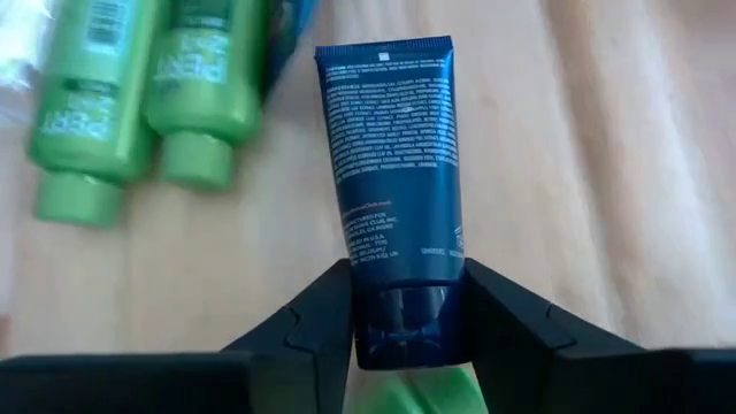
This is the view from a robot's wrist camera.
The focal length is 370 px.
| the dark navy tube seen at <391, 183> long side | 0.086m |
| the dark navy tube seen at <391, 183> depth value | 0.093m |
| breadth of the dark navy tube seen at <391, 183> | 0.031m |
